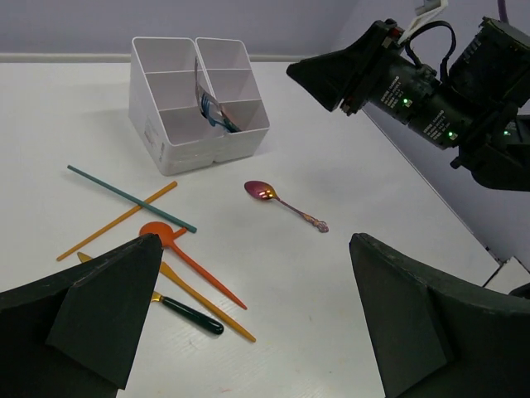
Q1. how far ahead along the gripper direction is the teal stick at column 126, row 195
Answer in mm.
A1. 204 mm.

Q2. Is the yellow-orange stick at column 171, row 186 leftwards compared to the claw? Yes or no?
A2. Yes.

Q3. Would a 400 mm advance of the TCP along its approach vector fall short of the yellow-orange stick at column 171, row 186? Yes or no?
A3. No.

